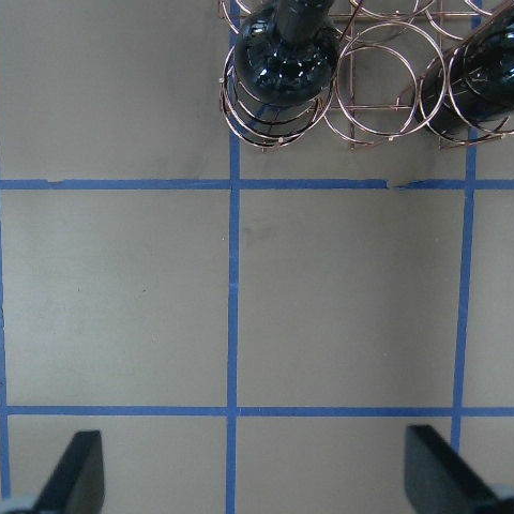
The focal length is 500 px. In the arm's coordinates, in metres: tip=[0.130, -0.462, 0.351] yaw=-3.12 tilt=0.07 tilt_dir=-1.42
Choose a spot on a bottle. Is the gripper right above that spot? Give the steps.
Bottle: pixel (502, 69)
Going straight down, the gripper lands at: (229, 298)
Offset right in the picture ≈ 0.185 m
Offset up in the picture ≈ 0.174 m
Picture right, in the arm's axes = (cos(yaw), sin(yaw)) = (cos(-3.12), sin(-3.12)) = (-1.000, -0.022)
Picture up, in the arm's axes = (-sin(yaw), cos(yaw)) = (0.022, -1.000)
Move = offset right × picture right + offset up × picture up = 0.185 × (-1.000, -0.022) + 0.174 × (0.022, -1.000) = (-0.181, -0.178) m
Goal = tip + move = (0.130, -0.462) + (-0.181, -0.178) = (-0.051, -0.640) m
Distance to move = √((-0.181)² + (-0.178)²) = 0.254 m
Lined up (within 0.02 m)? 0.254 ≥ 0.02, so no
